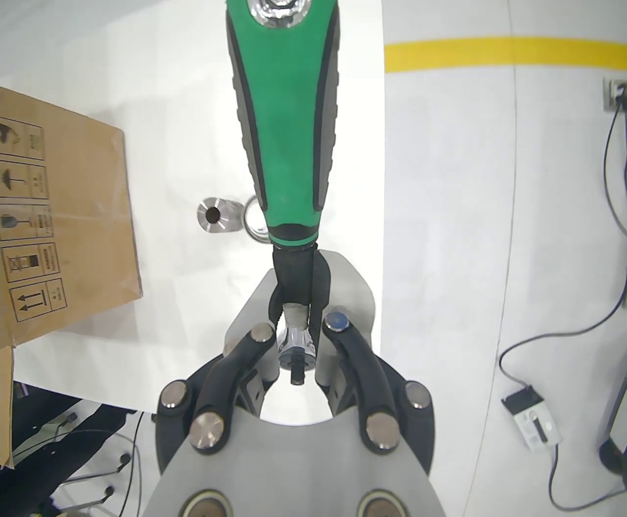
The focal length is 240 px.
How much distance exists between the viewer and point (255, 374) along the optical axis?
3.17 inches

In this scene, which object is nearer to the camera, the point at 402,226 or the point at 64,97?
the point at 64,97

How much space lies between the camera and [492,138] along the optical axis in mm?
707

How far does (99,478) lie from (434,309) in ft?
7.098

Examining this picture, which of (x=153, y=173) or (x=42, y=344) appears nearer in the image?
(x=153, y=173)

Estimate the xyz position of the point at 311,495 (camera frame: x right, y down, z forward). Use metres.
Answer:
(0.002, 0.046, 0.047)

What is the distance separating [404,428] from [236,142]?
0.310m

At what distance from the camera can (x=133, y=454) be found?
1294 mm

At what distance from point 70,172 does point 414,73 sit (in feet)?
3.118

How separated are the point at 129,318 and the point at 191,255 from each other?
0.519ft

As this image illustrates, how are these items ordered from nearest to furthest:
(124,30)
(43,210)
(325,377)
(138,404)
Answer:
(325,377)
(43,210)
(124,30)
(138,404)

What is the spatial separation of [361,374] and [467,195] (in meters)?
0.914

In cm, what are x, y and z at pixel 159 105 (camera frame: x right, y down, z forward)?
(-18.2, -20.7, 29.1)

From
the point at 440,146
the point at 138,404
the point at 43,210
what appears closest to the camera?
the point at 43,210

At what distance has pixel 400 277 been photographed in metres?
0.846

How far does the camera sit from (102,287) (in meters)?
0.293

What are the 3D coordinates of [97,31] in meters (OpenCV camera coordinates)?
(-0.280, -0.327, 0.284)

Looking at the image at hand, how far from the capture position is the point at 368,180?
261mm

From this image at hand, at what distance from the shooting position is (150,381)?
0.389 m

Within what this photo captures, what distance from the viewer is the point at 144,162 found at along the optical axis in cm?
31.2

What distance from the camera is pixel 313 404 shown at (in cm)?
33.6

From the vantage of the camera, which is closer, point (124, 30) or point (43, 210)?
point (43, 210)

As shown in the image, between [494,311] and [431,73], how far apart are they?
0.836m
